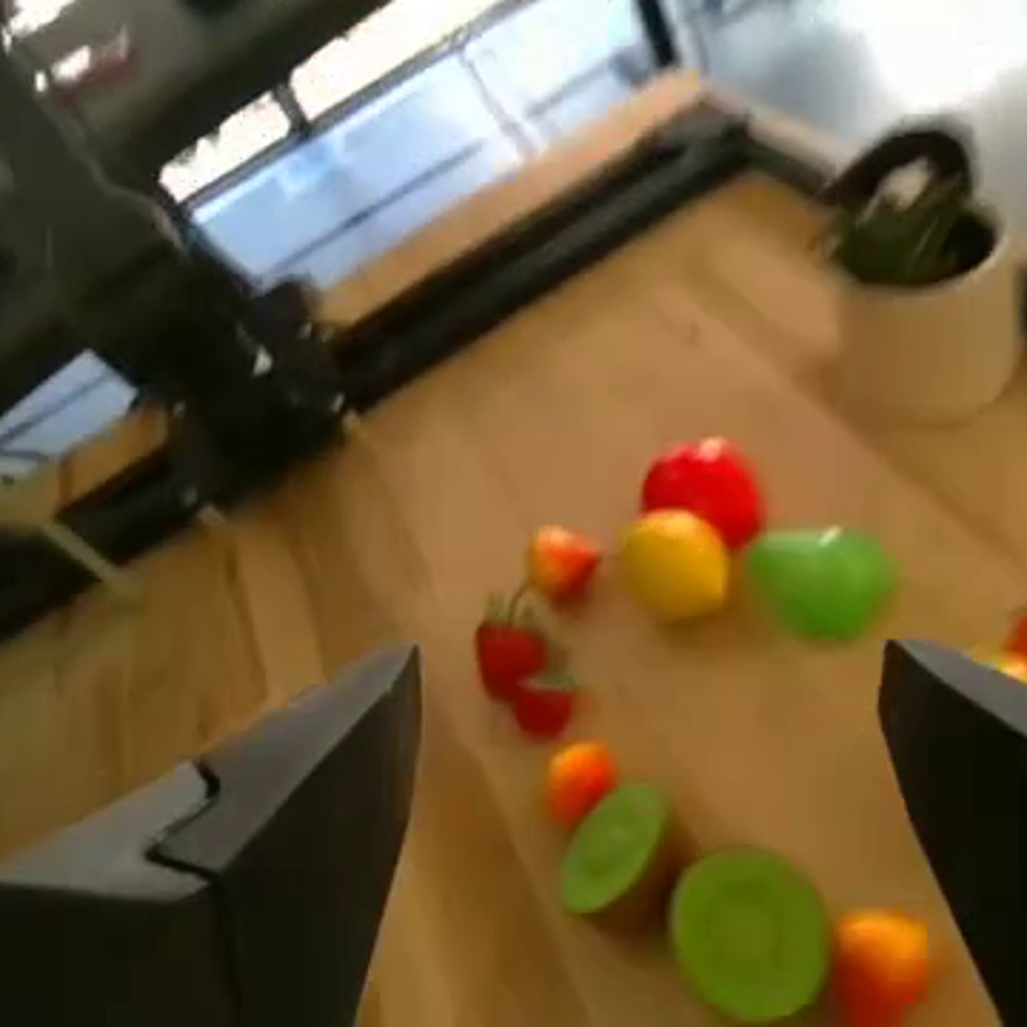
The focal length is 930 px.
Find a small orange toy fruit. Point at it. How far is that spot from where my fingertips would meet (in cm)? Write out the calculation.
Where the fingertips would meet: at (669, 671), depth ≈ 10.9 cm
Small orange toy fruit: at (583, 771), depth ≈ 34.6 cm
Forward = object depth - fingertip depth = 34.6 - 10.9 = 23.7 cm
Right of the fingertips ≈ -0.9 cm
Down from the fingertips ≈ 7.8 cm
Distance = sqrt(forward^2 + right^2 + down^2) = sqrt(23.7^2 + (-0.9)^2 + 7.8^2) = 25.0 cm
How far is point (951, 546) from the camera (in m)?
0.375
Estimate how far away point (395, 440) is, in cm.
57.0
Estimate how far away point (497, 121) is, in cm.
284.6
